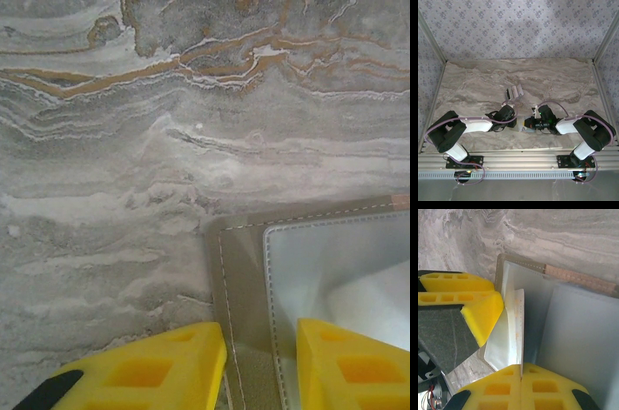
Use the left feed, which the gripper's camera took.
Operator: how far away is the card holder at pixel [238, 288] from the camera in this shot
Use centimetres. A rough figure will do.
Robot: 10 centimetres
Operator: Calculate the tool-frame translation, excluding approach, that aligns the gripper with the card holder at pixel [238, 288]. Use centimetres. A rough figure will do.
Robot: left: 0 centimetres, then up: 1 centimetre
